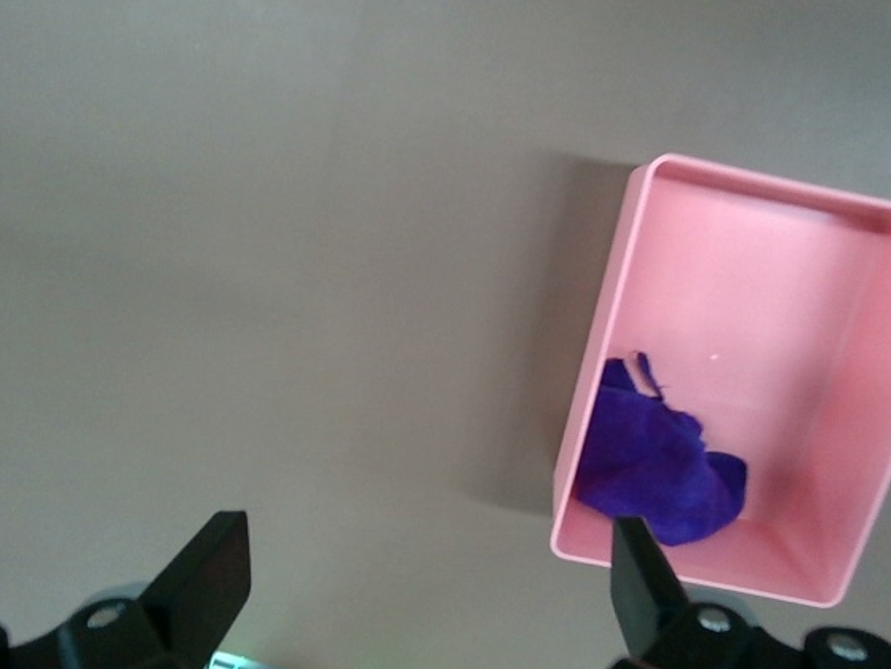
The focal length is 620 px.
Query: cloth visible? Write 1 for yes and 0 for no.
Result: 1
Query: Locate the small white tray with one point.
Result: I'd need a view that shows the small white tray, and this one doesn't.
